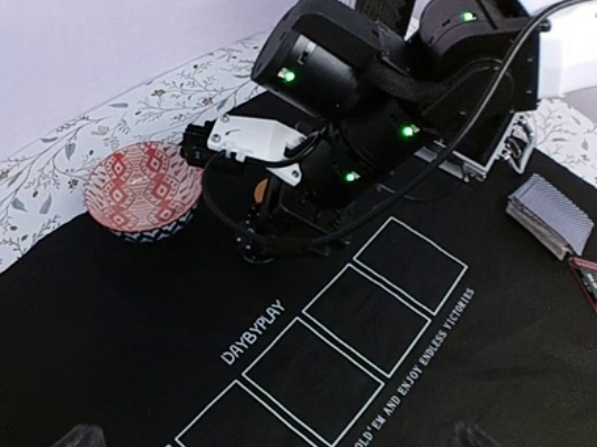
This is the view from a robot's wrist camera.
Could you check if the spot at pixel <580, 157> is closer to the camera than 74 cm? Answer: yes
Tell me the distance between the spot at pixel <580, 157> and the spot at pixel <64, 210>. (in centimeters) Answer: roughly 67.7 cm
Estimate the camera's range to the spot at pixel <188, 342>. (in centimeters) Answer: roughly 36.3 cm
